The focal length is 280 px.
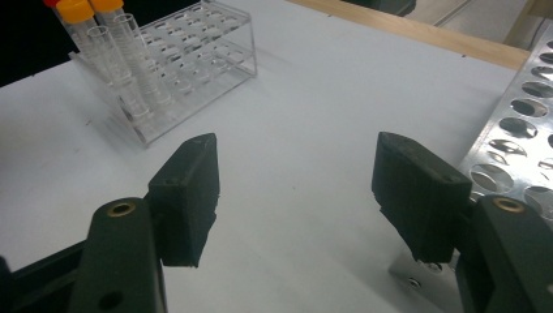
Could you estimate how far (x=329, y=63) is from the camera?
1.144 ft

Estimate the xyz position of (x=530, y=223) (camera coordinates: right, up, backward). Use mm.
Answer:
(55, -14, -61)

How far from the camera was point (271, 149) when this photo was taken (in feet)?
0.853

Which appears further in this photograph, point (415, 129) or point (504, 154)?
point (415, 129)

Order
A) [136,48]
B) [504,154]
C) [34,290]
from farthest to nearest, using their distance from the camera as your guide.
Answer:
[136,48], [504,154], [34,290]

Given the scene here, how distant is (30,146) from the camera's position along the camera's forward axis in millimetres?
280

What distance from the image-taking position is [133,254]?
0.186 ft

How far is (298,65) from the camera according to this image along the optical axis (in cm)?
34.8

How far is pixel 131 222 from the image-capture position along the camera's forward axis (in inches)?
2.59

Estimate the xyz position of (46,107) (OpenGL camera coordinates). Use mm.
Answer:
(-262, 57, -321)

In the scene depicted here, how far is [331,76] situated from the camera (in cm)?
33.1

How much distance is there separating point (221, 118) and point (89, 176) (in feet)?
0.430

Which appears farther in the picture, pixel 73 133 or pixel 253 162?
pixel 73 133

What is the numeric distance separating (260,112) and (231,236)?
13.7 cm

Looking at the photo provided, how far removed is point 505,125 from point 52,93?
1.456 ft

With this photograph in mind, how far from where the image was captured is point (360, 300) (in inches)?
6.85
